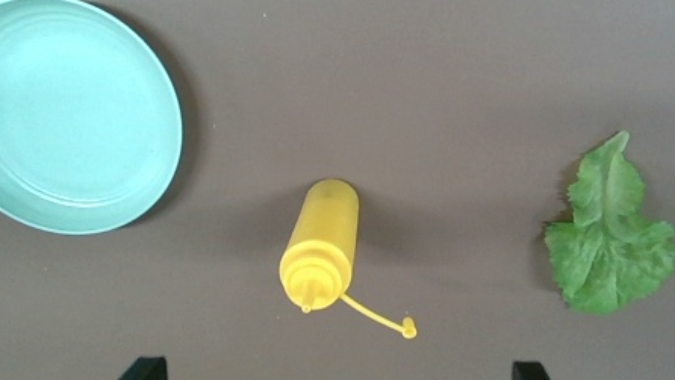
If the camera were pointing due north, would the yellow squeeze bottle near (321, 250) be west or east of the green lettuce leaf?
west
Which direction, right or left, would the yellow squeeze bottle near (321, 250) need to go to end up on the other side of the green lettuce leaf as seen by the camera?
right
